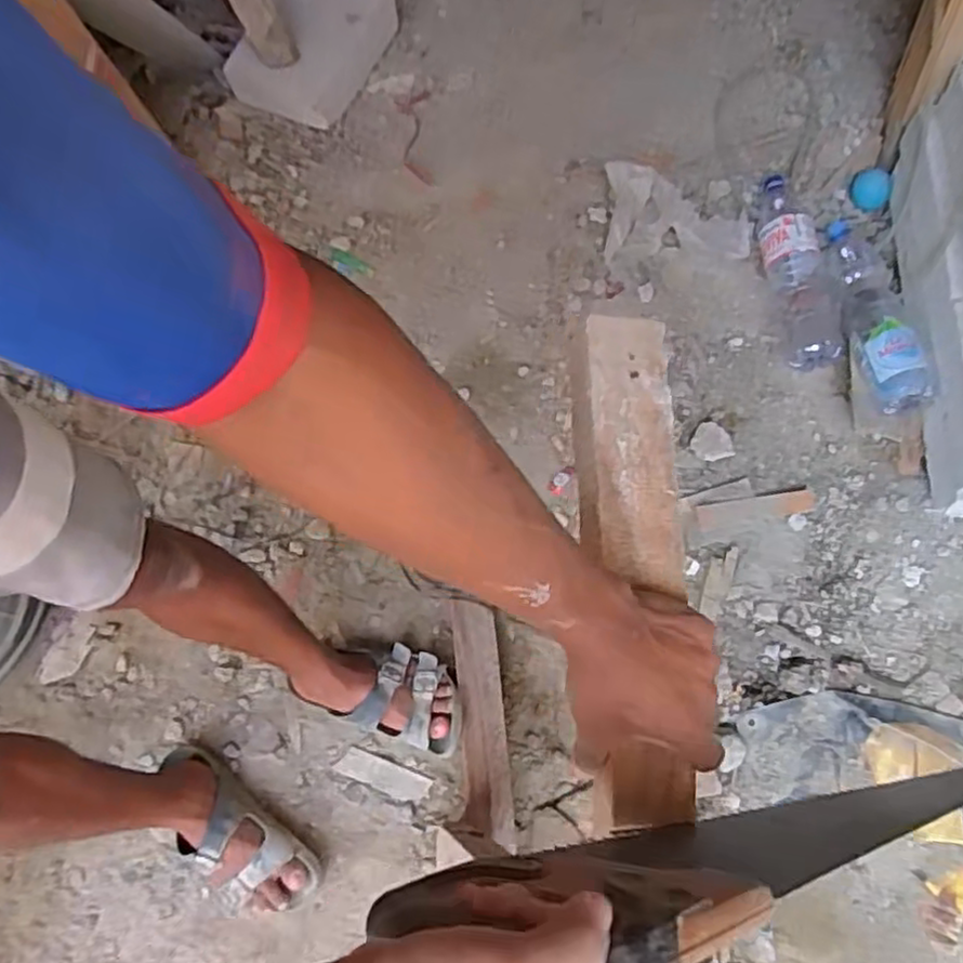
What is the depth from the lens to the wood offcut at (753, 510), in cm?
110.9
